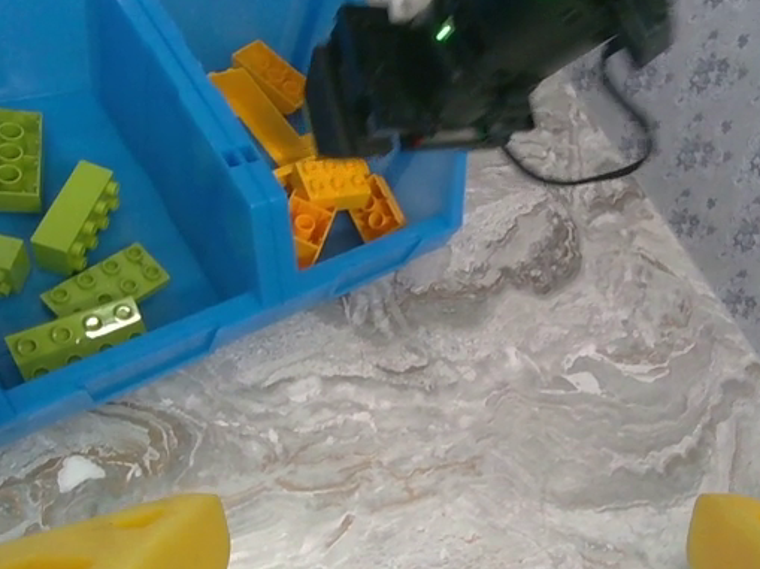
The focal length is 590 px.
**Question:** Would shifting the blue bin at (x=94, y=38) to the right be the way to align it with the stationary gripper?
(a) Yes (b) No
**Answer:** (a)

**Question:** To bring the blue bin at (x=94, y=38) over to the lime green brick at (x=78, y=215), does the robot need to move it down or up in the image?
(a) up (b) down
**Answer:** (b)

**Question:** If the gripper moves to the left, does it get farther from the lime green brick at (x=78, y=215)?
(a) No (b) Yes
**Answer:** (a)

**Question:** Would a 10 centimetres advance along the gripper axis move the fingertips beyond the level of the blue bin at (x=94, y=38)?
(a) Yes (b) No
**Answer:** (b)

